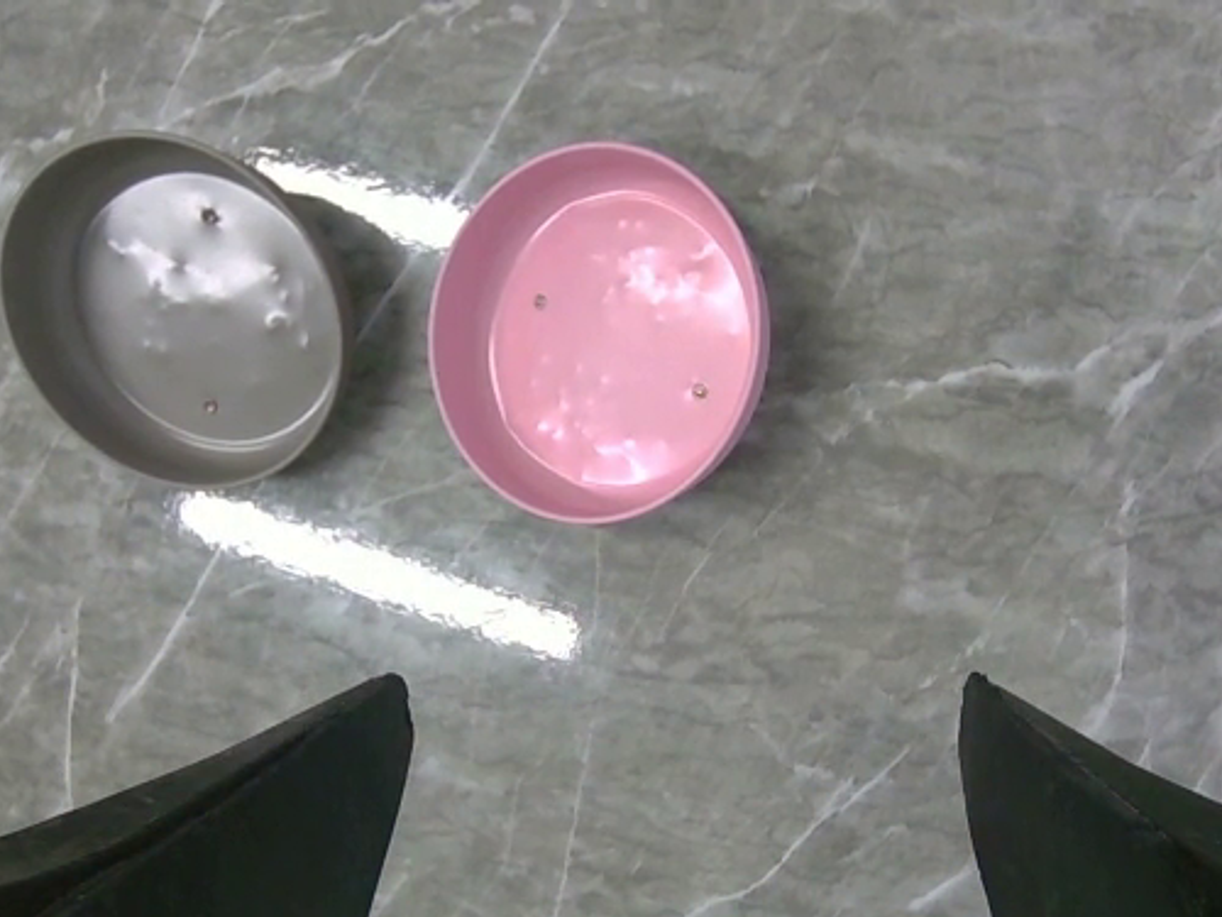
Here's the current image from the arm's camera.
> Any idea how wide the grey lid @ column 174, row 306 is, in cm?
10.3 centimetres
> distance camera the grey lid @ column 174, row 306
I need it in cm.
32.8 centimetres
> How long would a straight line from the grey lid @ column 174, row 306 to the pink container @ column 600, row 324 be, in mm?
151 millimetres
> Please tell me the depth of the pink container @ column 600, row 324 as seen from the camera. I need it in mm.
310 millimetres
